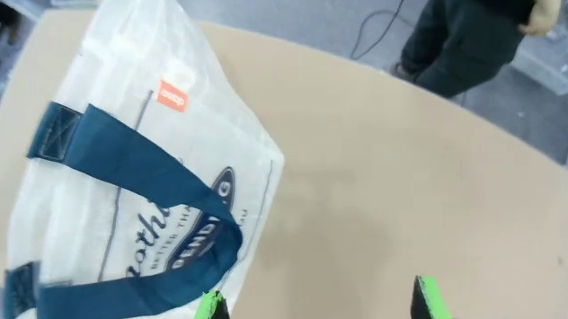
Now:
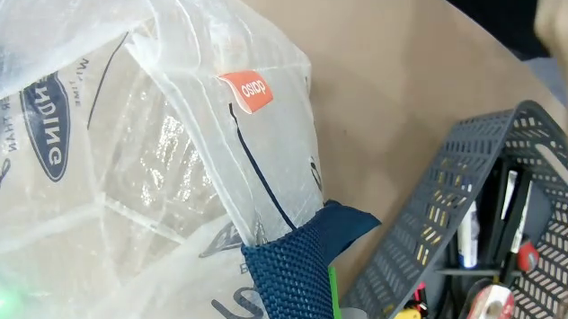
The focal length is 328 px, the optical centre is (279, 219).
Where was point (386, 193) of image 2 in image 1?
[358, 255]
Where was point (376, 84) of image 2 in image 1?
[340, 169]
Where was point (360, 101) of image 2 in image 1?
[329, 184]
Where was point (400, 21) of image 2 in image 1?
[355, 111]
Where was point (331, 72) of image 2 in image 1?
[304, 164]
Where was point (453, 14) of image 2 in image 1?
[400, 95]
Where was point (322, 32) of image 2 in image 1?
[294, 133]
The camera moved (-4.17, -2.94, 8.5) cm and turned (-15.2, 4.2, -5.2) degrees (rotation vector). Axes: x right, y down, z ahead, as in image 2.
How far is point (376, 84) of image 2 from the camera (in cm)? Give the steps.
In image 1: (340, 169)
Lens distortion: too large to triangulate
Depth ≈ 32.2 cm
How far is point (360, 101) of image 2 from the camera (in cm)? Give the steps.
In image 1: (329, 184)
Lens distortion: too large to triangulate
Depth ≈ 32.8 cm
